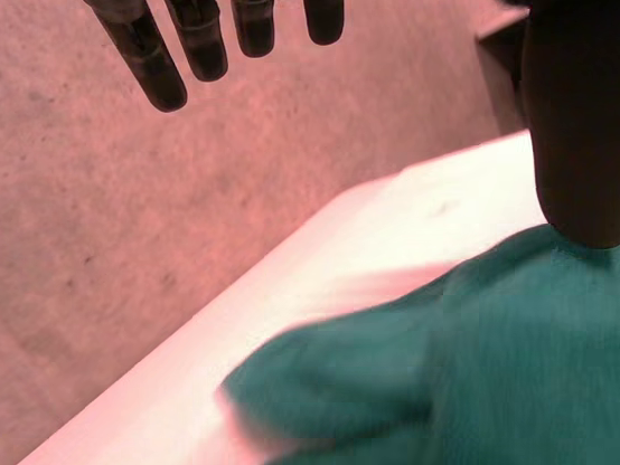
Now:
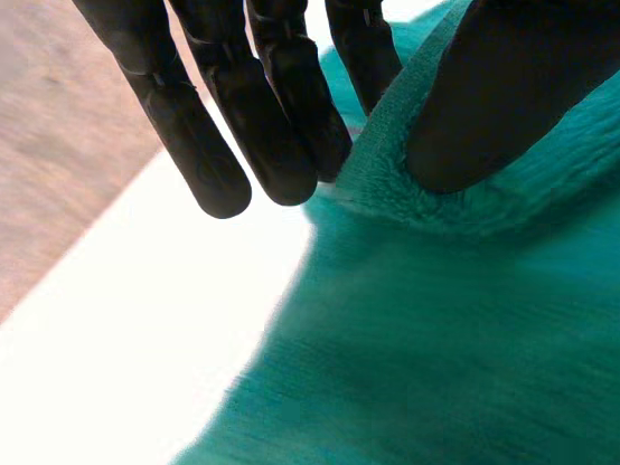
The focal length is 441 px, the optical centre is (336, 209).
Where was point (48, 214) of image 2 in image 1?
[26, 410]
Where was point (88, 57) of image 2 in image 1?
[109, 265]
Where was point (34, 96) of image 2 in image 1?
[51, 298]
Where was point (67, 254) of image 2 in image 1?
[29, 457]
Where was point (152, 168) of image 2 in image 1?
[137, 373]
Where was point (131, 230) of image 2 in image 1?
[92, 455]
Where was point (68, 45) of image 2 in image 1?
[95, 254]
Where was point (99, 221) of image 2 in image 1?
[71, 423]
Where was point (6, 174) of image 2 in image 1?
[1, 370]
